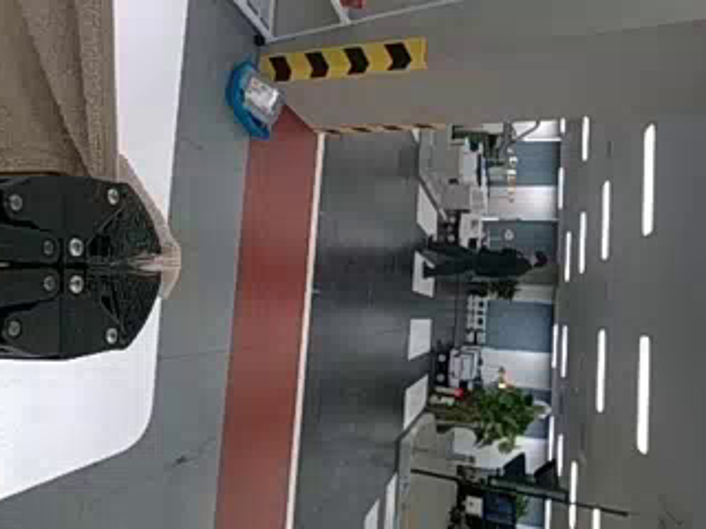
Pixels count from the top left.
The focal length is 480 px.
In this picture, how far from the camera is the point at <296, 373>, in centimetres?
Depth: 296 cm.

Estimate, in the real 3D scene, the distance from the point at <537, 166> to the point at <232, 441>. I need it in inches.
roughly 490 in

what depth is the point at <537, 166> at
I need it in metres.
The point at <537, 166> sits about 12.91 m away.

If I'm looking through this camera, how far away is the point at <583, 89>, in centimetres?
It's about 226 cm away.

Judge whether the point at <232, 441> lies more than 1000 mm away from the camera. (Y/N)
Y

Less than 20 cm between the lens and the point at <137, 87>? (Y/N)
N

